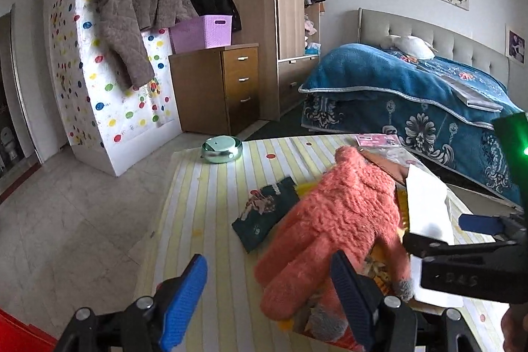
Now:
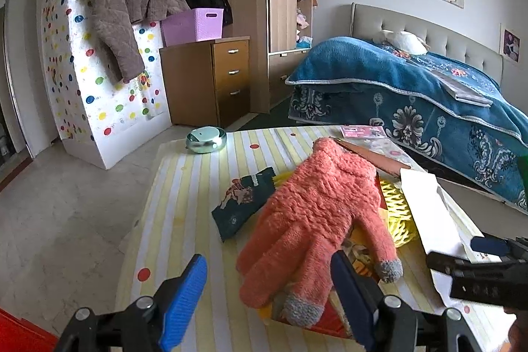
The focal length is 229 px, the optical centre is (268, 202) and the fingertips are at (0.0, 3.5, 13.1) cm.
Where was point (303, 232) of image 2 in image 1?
[330, 244]
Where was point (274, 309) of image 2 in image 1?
[297, 322]
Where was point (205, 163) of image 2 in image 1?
[222, 173]
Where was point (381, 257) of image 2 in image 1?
[400, 276]
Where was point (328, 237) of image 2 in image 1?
[354, 251]
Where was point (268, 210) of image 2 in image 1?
[292, 218]
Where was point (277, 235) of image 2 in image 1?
[303, 245]
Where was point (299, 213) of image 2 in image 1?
[326, 225]
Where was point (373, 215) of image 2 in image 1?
[393, 234]
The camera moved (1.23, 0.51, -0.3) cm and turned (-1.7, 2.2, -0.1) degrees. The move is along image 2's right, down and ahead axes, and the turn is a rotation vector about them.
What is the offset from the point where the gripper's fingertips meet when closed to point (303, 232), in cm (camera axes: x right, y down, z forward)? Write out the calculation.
Same point in image 1: (330, 244)
Lens distortion: too large to triangulate
Depth ~ 15.3 cm
Right of the camera = (x - centre x) * depth / focal length = (303 - 268) * 15.3 / 229 = 2.3 cm
Down from the camera = (y - centre y) * depth / focal length = (232 - 202) * 15.3 / 229 = 2.0 cm
From the fingertips = (right, down, depth) - fingertips = (2.3, 2.0, 15.3) - (0.0, 3.5, 13.1) = (2.3, -1.5, 2.2) cm
Is that point where the fingertips would close? no
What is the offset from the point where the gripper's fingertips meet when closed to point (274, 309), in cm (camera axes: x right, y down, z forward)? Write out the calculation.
Same point in image 1: (297, 322)
Lens distortion: too large to triangulate
Depth ~ 12.9 cm
Right of the camera ~ 0.4 cm
Down from the camera ~ 6.6 cm
From the fingertips = (right, down, depth) - fingertips = (0.4, 6.6, 12.9) - (0.0, 3.5, 13.1) = (0.4, 3.1, -0.2) cm
Is that point where the fingertips would close? no
